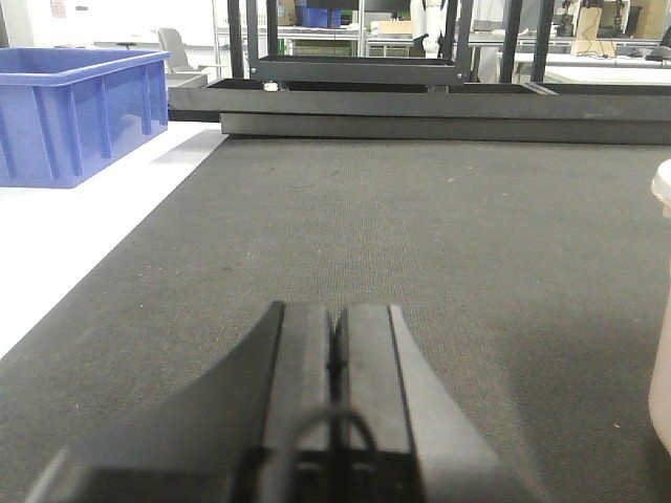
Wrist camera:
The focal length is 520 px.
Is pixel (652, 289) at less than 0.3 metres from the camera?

no

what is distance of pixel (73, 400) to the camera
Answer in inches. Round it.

12

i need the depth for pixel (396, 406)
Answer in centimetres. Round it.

8

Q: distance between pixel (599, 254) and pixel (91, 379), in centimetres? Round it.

46

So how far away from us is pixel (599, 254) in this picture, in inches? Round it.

20

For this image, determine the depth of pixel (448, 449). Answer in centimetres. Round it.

7

